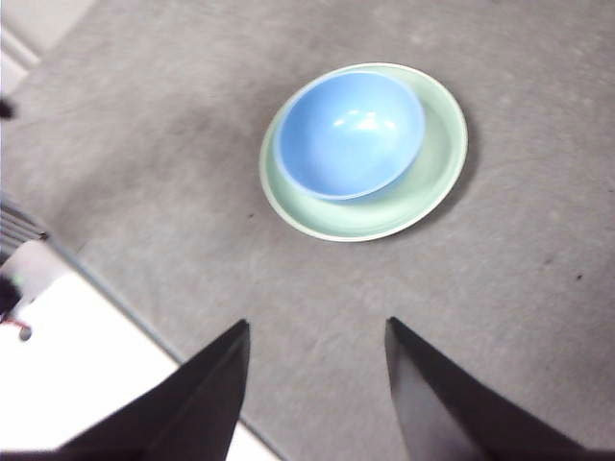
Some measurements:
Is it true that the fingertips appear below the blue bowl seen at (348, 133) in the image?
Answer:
Yes.
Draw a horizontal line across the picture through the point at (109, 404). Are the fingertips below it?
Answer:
No.
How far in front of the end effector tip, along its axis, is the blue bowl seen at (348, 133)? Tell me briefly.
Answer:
13.7 inches forward.
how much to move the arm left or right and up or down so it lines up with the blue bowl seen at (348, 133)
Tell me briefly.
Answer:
Adjust 1.3 inches to the right and 0.1 inches up.
